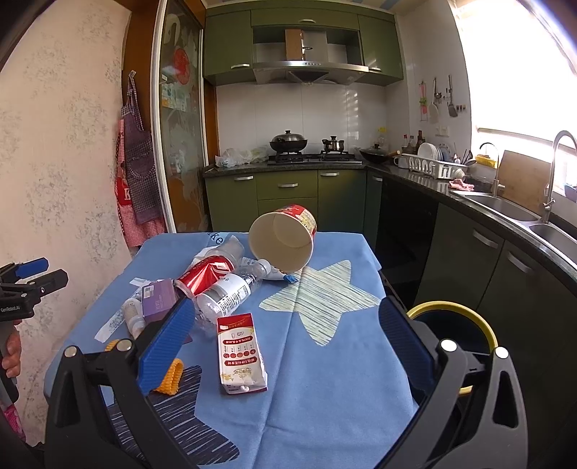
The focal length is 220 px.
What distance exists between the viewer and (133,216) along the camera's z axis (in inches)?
41.74

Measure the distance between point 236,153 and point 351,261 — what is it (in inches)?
64.85

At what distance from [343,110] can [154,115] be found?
1.687m

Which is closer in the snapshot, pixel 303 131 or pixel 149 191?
pixel 149 191

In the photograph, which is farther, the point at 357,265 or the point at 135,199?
the point at 135,199

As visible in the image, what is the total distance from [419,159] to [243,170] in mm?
1243

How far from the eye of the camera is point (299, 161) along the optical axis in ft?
5.549

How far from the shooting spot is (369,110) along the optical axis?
1.835 meters

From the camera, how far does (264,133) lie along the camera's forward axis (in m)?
1.923

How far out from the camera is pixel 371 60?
132.6cm

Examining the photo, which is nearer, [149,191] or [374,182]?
[149,191]

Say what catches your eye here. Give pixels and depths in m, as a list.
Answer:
- yellow-rimmed bin [454, 324]: 0.355 m
- juice carton [241, 353]: 0.244 m

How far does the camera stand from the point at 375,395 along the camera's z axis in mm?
200

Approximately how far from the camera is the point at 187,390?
0.700ft

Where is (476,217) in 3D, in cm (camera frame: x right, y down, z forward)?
(67.0, -6.9, 56.7)

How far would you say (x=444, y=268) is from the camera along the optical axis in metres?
0.772

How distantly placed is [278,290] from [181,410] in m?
0.271

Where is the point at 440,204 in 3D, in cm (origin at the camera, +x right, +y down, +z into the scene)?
(66.3, -14.0, 77.7)
